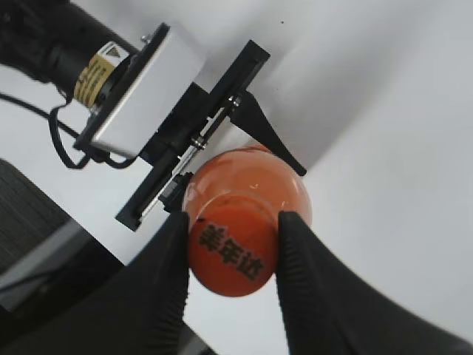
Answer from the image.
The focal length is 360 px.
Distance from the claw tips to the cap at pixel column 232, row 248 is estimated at 1.3 centimeters.
